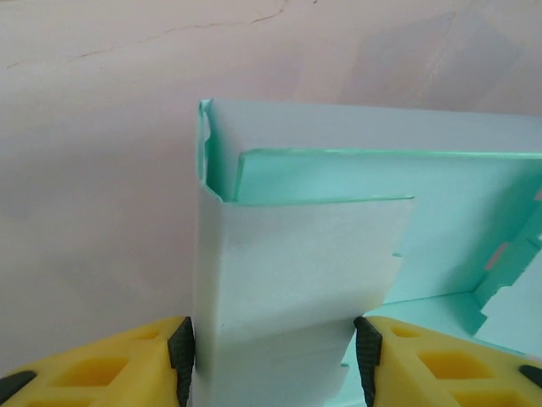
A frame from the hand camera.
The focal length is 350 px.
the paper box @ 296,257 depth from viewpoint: 77 millimeters.
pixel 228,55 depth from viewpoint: 257 millimeters.
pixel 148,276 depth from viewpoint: 160 millimeters.
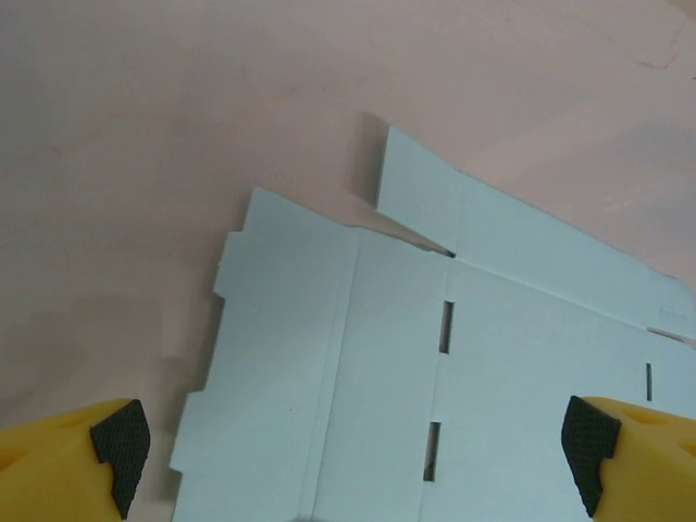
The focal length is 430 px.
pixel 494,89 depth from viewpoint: 204 millimeters.
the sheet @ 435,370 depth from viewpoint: 162 millimeters.
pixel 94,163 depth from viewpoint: 116 millimeters.
